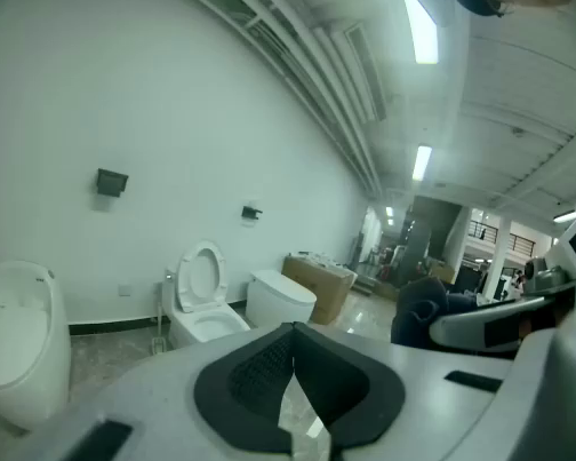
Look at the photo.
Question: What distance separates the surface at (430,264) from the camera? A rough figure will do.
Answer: 3.4 m

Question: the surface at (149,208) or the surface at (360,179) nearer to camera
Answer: The surface at (149,208)

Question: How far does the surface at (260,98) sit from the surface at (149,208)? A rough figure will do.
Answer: 1.3 m

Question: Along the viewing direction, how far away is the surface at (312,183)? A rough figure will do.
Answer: 2.4 m

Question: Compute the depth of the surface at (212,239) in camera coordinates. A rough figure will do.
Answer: 1.4 m

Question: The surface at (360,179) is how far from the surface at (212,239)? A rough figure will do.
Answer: 3.6 m

